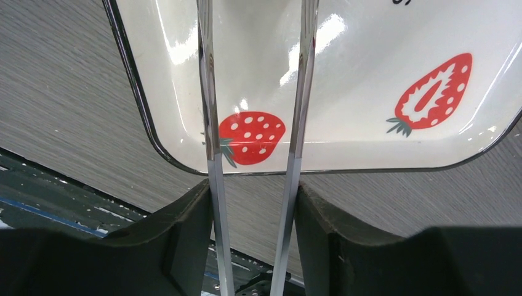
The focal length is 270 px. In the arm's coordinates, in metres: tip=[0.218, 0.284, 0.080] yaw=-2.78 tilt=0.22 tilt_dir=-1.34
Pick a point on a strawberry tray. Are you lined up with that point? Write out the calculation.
Strawberry tray: at (415, 98)
Going straight down, the gripper lands at: (250, 122)
Offset right in the image ≈ 0.120 m
Offset up in the image ≈ 0.020 m
Image right, in the arm's axes = (cos(yaw), sin(yaw)) = (cos(-2.78), sin(-2.78)) = (-0.935, -0.354)
Image up, in the arm's axes = (-sin(yaw), cos(yaw)) = (0.354, -0.935)
Move = offset right · image right + offset up · image up = 0.120 · (-0.935, -0.354) + 0.020 · (0.354, -0.935) = (-0.105, -0.061) m
Goal = tip + move = (0.218, 0.284) + (-0.105, -0.061) = (0.113, 0.223) m
Length of the move = √((-0.105)² + (-0.061)²) = 0.121 m
Lined up (within 0.02 m)? 0.121 ≥ 0.02, so no
